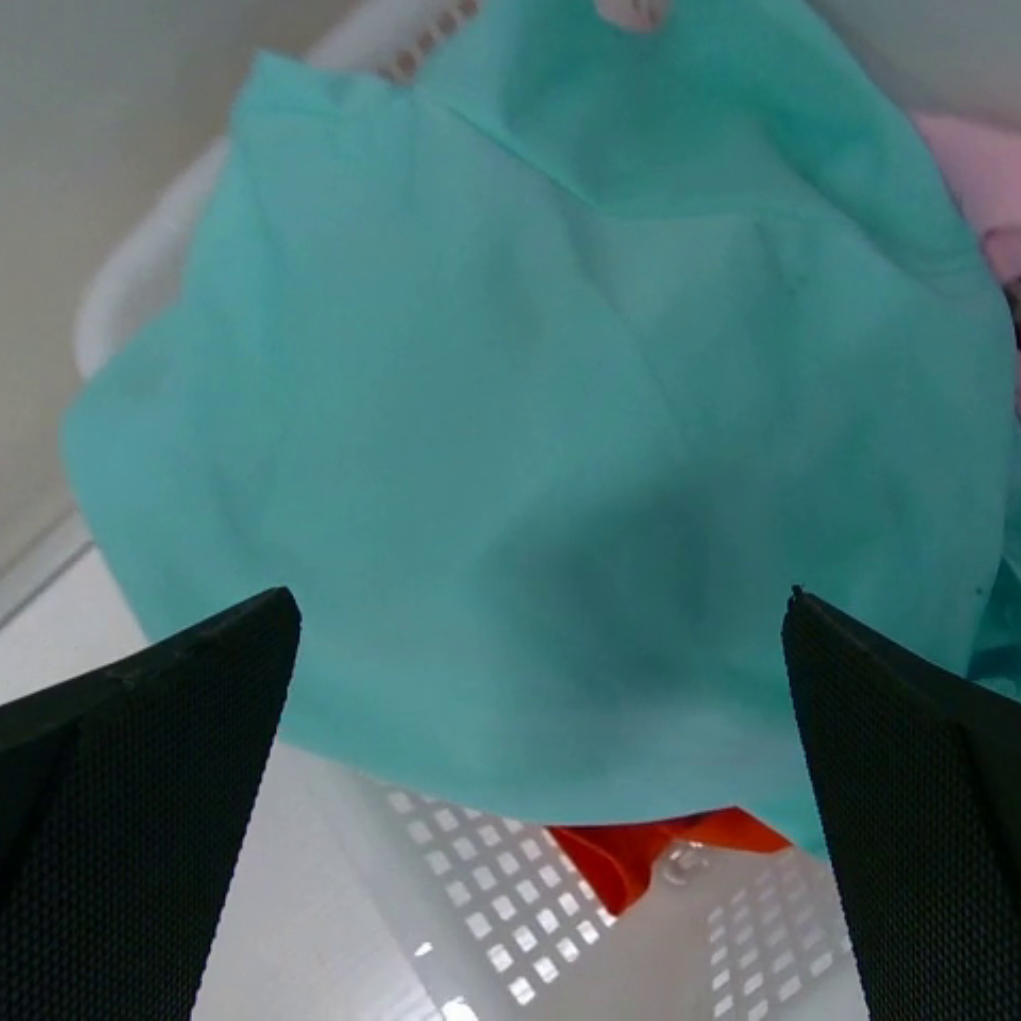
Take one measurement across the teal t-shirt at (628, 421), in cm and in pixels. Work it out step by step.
Real size ≈ 26.1 cm
Opposite edges: (129, 595), (999, 293)
Apparent size = √((999 - 129)² + (595 - 293)²) = 921 px
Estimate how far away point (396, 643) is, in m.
0.220
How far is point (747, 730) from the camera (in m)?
0.208
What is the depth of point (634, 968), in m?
0.250
